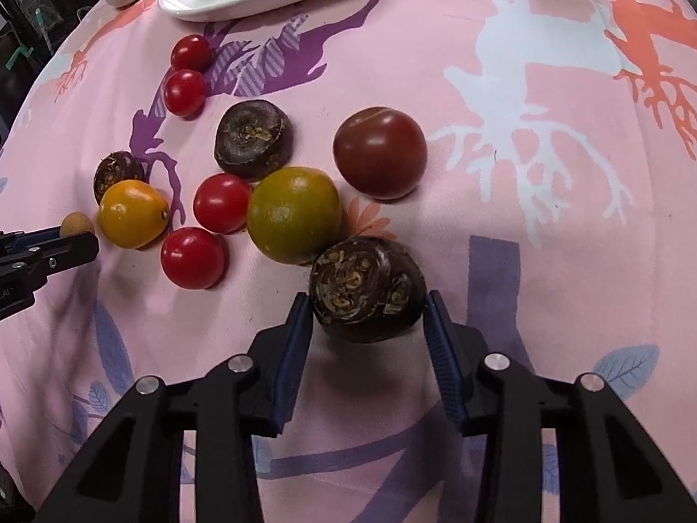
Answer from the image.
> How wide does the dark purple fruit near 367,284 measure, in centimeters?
4.0 cm or so.
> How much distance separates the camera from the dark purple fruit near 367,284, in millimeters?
It's roughly 112 mm from the lens.
